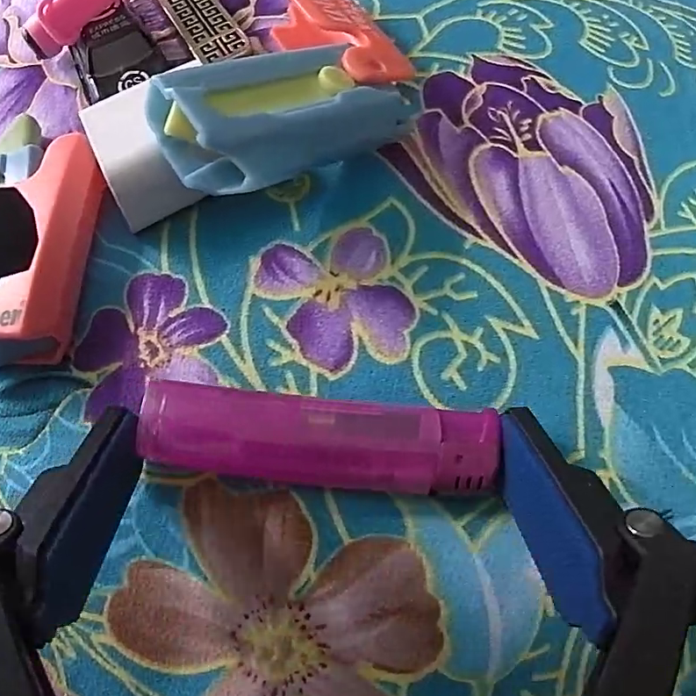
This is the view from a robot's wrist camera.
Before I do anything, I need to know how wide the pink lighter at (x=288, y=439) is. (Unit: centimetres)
1.9 centimetres.
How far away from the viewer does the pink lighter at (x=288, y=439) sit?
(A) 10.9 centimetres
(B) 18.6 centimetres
(A)
